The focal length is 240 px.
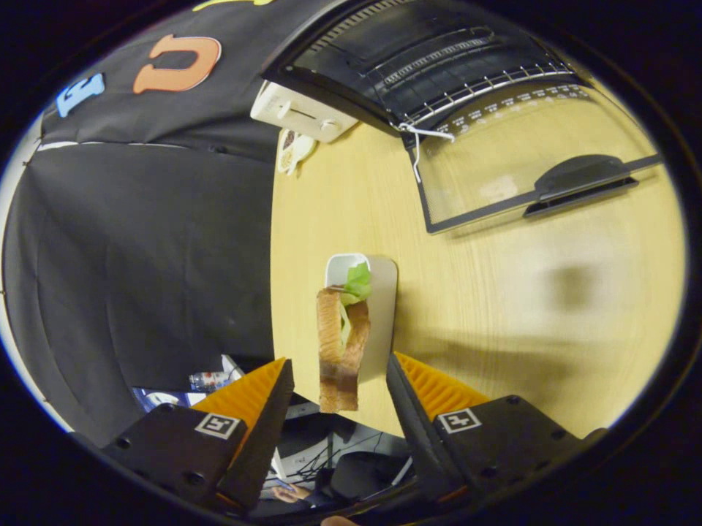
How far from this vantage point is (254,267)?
74.7 centimetres

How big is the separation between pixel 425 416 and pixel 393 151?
0.315 meters

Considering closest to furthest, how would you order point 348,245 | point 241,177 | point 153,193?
point 348,245, point 153,193, point 241,177

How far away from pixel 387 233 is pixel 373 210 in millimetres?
45

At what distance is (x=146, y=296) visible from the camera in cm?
50.9

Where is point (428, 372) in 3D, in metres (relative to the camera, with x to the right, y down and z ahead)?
(0.043, 0.068, 0.111)

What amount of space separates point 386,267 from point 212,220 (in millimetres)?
665

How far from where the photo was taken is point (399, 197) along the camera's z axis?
0.258 metres

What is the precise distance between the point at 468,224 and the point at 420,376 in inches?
6.04

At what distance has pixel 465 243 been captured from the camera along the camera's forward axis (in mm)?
191

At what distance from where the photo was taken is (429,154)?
228 mm

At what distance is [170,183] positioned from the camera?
1.816ft

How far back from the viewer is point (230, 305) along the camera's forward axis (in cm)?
69.1

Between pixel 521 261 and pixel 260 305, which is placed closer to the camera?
pixel 521 261

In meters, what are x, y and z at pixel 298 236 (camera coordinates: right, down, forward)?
(-0.094, -0.056, 0.418)

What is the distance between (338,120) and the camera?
29.7cm

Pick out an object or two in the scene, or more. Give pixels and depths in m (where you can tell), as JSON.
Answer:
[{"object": "white dish", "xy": [382, 293], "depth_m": 0.218}, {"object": "wooden table", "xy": [523, 307], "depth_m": 0.140}, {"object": "dark handle", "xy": [583, 179]}, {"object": "toaster oven", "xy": [376, 51]}, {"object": "wire rack", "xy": [470, 79]}]

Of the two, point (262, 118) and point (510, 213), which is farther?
point (262, 118)
